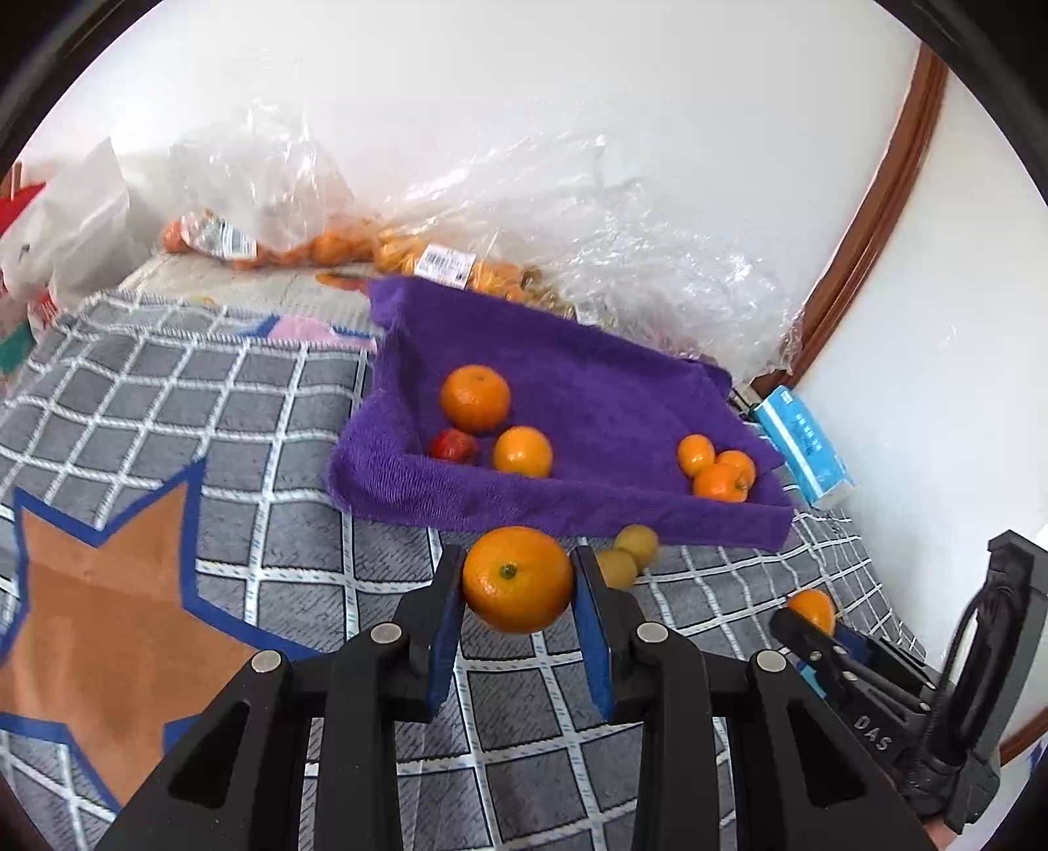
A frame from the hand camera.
Query: If this scene were split into depth-ordered layers for compositing, would the layer for the small orange at pixel 518,580 sit above the layer for the red fruit at pixel 452,444?
Result: Yes
Query: Would the small orange at pixel 518,580 need a longer hook than the red fruit at pixel 452,444 to pull it in to the camera?
Result: No
